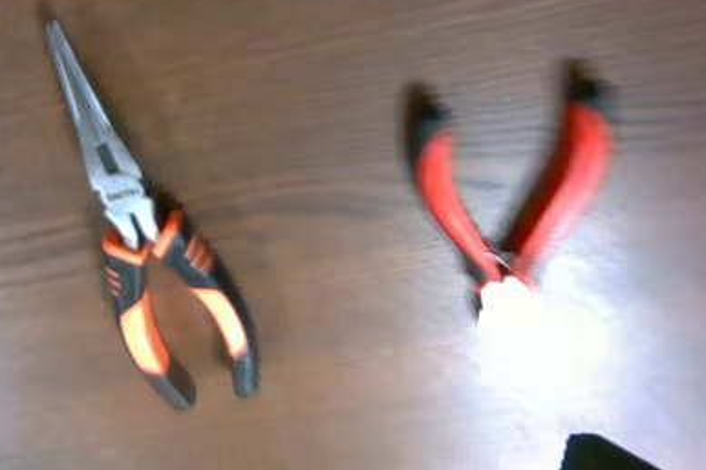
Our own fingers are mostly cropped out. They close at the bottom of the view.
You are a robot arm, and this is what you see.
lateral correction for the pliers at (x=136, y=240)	left
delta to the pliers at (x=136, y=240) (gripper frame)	left by 2.0 inches, down by 0.8 inches and forward by 5.2 inches
